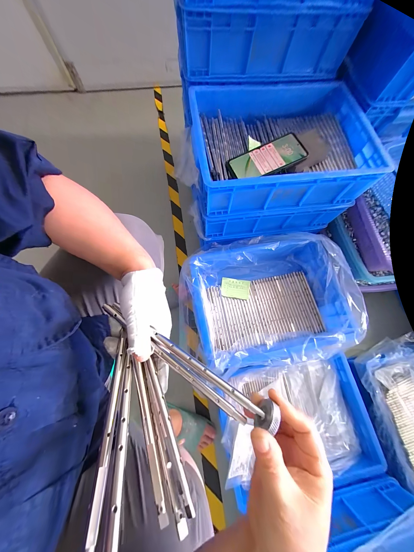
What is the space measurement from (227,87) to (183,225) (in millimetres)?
440

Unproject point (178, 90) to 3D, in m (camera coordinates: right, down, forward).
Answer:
(-0.172, -1.129, 1.085)

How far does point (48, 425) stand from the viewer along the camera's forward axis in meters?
0.157

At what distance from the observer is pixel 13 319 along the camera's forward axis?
6.46 inches

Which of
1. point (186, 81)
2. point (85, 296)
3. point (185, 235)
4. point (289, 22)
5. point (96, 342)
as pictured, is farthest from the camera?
point (185, 235)

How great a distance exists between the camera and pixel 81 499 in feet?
0.773

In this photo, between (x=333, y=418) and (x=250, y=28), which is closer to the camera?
(x=250, y=28)

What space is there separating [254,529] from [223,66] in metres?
0.790

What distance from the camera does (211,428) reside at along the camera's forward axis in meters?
0.558

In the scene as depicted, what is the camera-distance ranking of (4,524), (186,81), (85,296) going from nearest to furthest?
(4,524)
(85,296)
(186,81)

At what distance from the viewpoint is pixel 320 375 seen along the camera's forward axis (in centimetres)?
57.3

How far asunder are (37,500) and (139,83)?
1.676 m

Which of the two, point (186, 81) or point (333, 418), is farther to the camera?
point (333, 418)

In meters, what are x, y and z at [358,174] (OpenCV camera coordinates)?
(0.313, -0.210, 0.370)

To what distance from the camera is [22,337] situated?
0.165 meters

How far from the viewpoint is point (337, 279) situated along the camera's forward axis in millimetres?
494

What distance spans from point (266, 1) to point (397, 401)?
97.0 centimetres

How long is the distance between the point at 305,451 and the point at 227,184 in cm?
38.8

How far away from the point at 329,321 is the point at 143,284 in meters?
0.568

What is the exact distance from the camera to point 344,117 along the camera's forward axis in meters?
0.431

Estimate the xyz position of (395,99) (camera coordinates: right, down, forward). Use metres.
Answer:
(0.458, -0.428, 0.434)

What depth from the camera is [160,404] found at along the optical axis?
179mm

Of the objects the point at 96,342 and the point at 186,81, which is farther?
the point at 186,81
